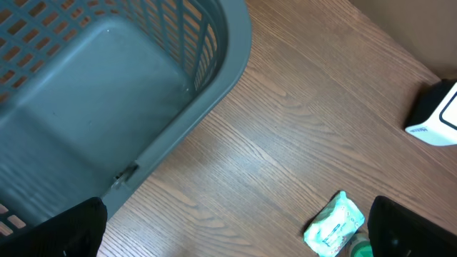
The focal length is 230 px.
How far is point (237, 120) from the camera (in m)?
0.46
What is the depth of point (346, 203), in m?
0.46
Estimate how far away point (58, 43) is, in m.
0.39
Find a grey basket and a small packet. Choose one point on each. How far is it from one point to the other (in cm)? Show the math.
Grey basket: pixel (121, 67), depth ~ 43.6 cm
Small packet: pixel (333, 227), depth ~ 44.6 cm
Offset in the image plane ~ 50.9 cm
Depth offset = 44.6 - 43.6 = 1.0 cm
Straight-line distance = sqrt(offset in the image plane**2 + depth offset**2) = sqrt(50.9**2 + 1.0**2) = 50.9 cm
